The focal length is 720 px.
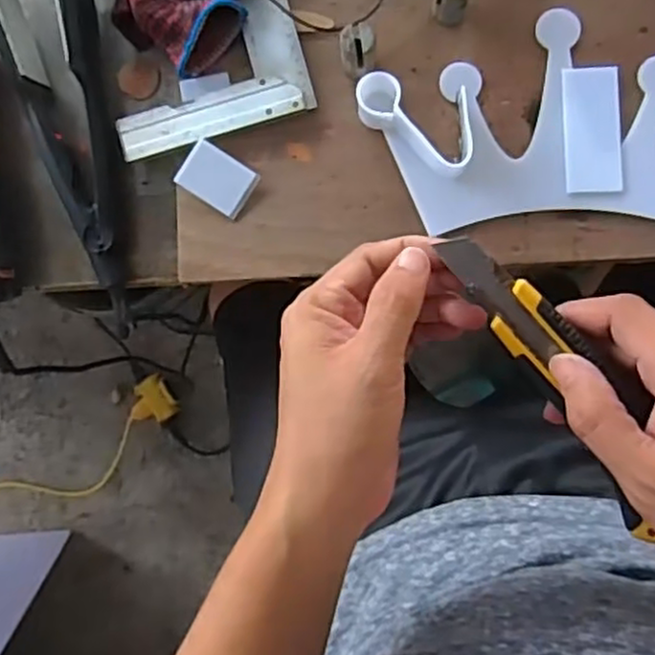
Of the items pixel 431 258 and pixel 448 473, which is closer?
pixel 431 258

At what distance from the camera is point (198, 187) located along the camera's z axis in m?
0.53

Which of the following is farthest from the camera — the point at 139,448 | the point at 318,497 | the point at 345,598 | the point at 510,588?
the point at 139,448

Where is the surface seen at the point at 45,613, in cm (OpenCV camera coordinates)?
(-44.6, 44.4, 117.1)

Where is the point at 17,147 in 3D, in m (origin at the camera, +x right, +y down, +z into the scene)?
(-0.261, -0.152, 0.583)

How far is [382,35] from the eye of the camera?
1.703 feet

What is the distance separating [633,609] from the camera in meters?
0.37

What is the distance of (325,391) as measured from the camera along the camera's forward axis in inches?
12.70

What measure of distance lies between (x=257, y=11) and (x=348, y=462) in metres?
0.36

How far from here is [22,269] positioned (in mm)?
579

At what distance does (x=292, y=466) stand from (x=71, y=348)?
1.08 meters

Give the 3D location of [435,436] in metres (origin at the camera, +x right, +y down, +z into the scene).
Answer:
(0.078, 0.077, 0.537)

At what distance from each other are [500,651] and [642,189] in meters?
0.33

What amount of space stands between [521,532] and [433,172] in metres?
0.25

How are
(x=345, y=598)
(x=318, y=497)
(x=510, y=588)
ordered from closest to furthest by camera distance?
1. (x=318, y=497)
2. (x=510, y=588)
3. (x=345, y=598)

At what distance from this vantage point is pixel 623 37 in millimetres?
514

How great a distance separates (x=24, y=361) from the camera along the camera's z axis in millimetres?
1318

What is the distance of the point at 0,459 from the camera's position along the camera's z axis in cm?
132.5

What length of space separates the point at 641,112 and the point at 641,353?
10.78 inches

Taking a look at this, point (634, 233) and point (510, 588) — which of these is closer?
point (510, 588)

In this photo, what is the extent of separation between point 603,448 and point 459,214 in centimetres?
25.0

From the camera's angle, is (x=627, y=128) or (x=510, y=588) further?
(x=627, y=128)

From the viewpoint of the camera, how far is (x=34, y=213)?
59.4 cm
